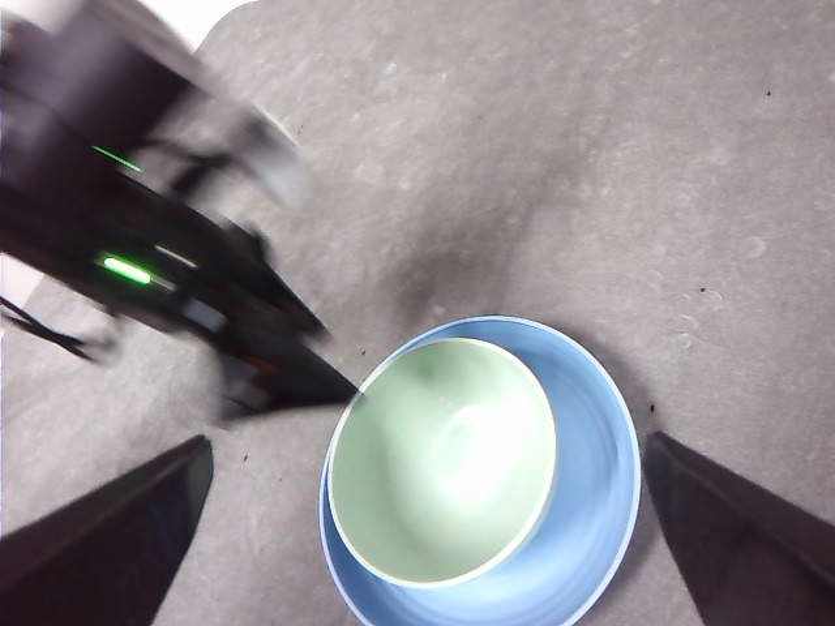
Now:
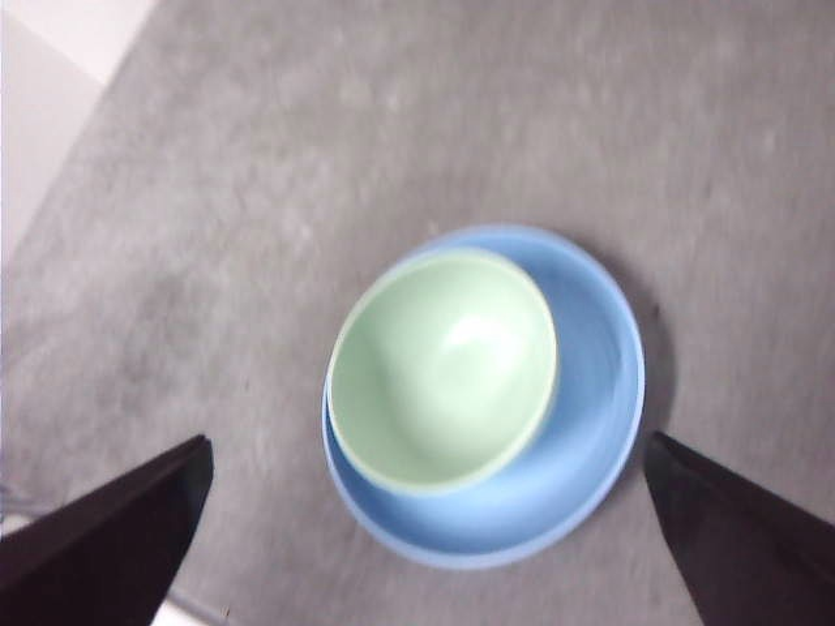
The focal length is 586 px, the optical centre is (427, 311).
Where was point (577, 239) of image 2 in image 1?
[576, 330]
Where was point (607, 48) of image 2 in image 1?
[607, 150]
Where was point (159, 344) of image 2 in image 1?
[161, 409]
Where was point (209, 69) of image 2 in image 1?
hidden
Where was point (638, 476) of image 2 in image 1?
[635, 572]
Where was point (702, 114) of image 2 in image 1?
[697, 217]
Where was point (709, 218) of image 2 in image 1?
[703, 318]
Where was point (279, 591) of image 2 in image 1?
out of view
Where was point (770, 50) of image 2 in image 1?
[762, 161]
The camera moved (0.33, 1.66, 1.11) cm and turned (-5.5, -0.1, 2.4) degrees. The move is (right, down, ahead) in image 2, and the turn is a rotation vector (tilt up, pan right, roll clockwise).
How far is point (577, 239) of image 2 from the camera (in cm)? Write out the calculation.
Same point in image 1: (576, 330)
Lens distortion: small
With the camera's turn undone = (576, 330) rotated by (5.5, 0.1, -2.4) degrees = (577, 267)
Shift in y = 267 − 239 = 28 px
Pixels from centre = 267 − 311 = -44 px
Depth = (focal length × move down − pixels from centre × move ahead) / shift = (586 × 1.66 − (-44) × 1.11) / 28 = (972.76 − (-48.84)) / 28 = 1021.6 / 28 = 36.5 cm
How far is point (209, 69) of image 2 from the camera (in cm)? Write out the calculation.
Same point in image 1: hidden, so can't triangulate
Depth by eye ≈ 67.1 cm
